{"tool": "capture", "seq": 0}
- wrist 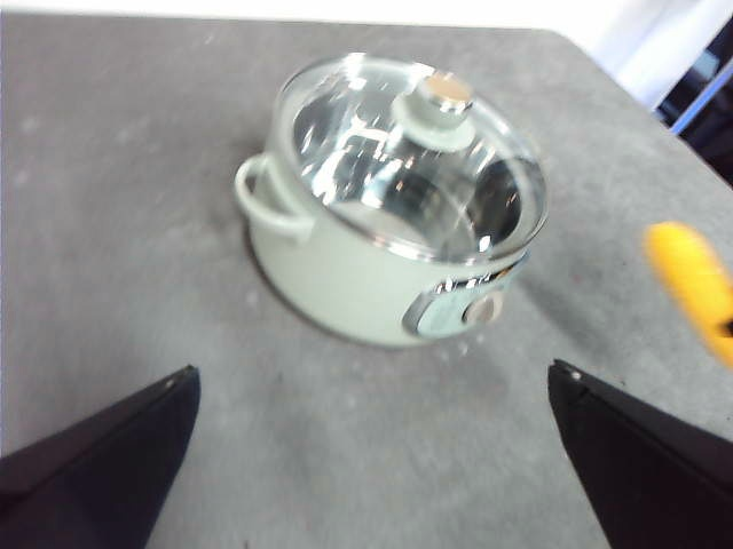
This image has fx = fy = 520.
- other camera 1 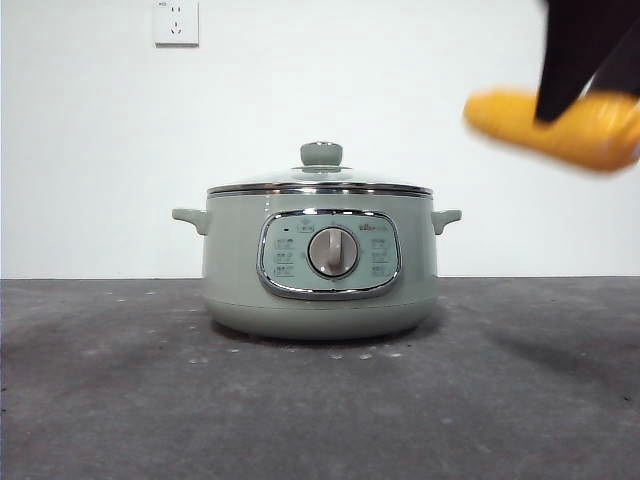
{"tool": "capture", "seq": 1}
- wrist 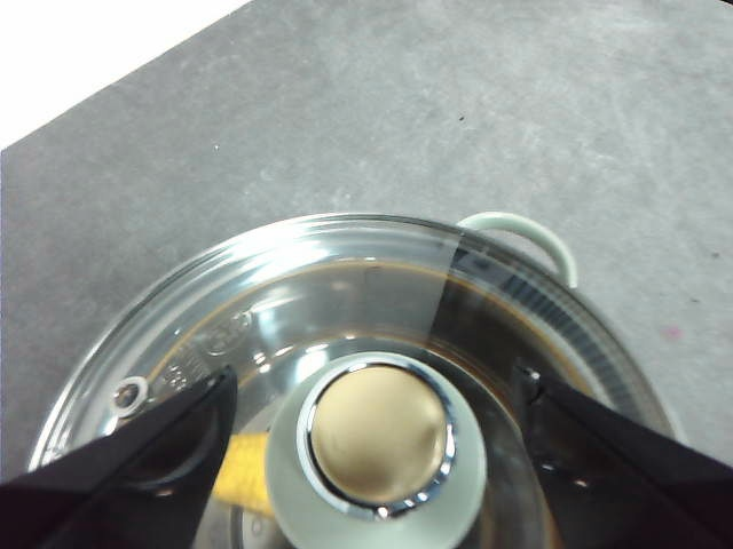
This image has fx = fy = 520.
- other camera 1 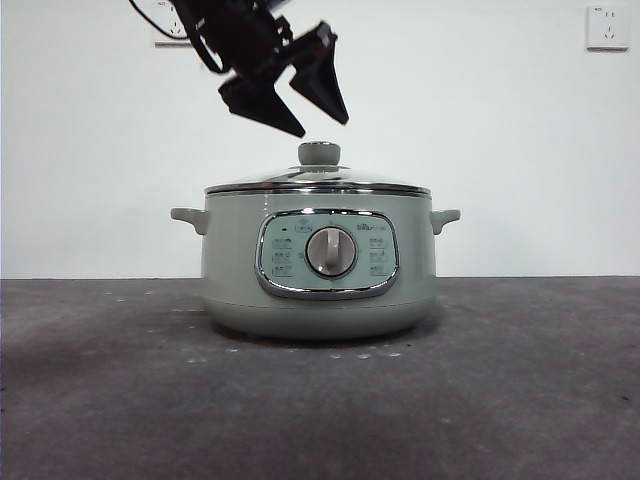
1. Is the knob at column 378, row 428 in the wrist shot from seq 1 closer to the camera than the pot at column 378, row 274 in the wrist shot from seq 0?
Yes
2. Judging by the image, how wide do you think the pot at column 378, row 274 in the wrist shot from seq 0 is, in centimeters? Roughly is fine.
22
